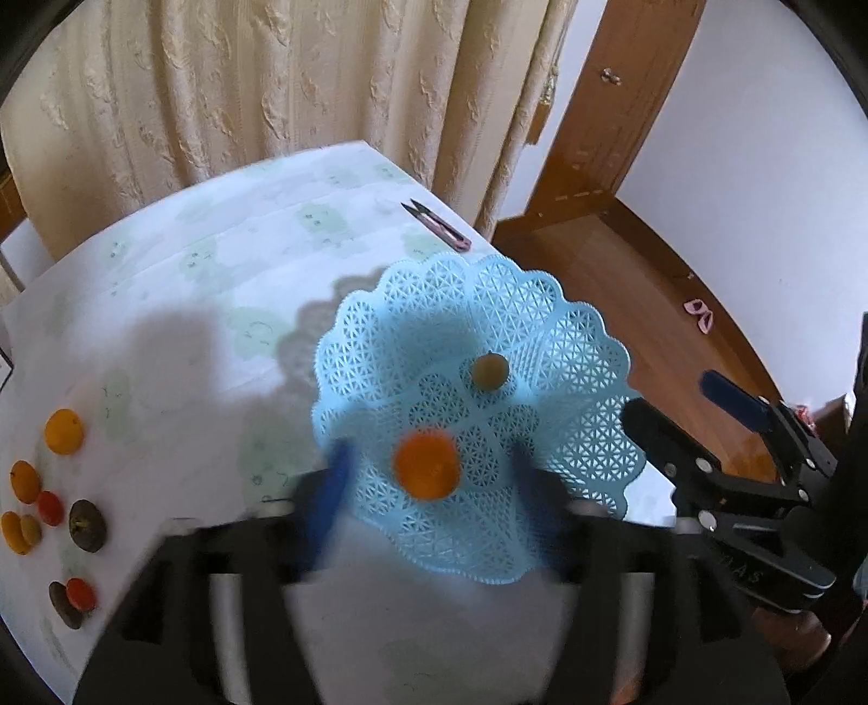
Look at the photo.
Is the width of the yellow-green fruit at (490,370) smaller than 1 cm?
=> No.
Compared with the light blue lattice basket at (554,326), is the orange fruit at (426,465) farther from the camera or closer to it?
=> Closer.
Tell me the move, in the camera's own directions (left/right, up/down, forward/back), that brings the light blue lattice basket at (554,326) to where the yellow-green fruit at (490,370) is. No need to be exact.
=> Left 6 cm; down 3 cm; back 2 cm.
